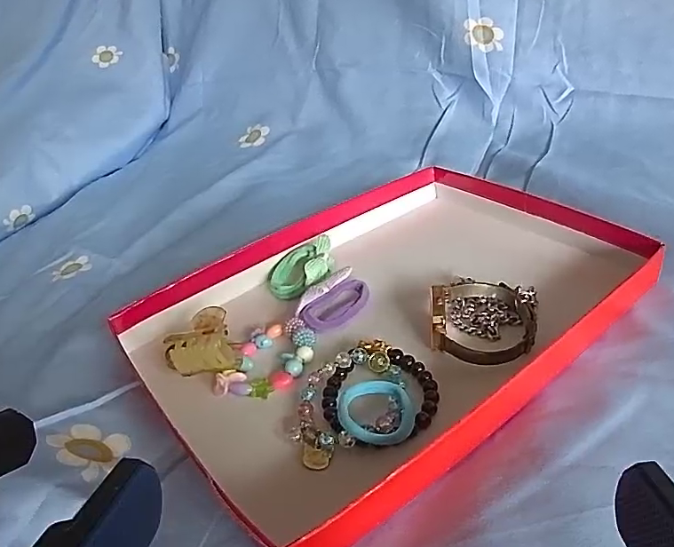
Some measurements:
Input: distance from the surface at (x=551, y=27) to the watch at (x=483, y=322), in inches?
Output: It's about 16.3 inches.
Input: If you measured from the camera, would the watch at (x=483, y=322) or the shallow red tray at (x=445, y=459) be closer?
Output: The shallow red tray is nearer the lens.
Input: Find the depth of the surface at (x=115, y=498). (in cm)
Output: 8.8 centimeters, roughly.
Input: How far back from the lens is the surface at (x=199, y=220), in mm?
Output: I'd estimate 531 millimeters.
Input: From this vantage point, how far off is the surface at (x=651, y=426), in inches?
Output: Depth: 8.1 inches.
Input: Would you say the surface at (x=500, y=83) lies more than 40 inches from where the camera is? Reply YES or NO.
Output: NO.
